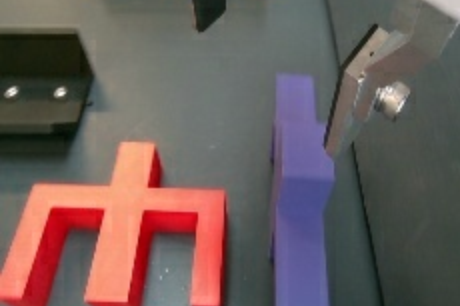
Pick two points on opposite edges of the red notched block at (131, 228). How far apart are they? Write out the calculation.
Physical size ~ 15.6 cm
Endpoints: (21, 224), (225, 233)
Apparent size = sqrt((225 - 21)**2 + (233 - 224)**2) = 204 px
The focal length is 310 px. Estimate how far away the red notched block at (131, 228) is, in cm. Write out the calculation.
Depth = focal length * physical size / apparent size = 310 * 15.6 / 204 = 23.7 cm
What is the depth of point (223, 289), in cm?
23.4
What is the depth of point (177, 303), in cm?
24.1
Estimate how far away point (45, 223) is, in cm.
23.6
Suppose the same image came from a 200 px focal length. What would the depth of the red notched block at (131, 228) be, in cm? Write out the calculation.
Depth = focal length * physical size / apparent size = 200 * 15.6 / 204 = 15.3 cm
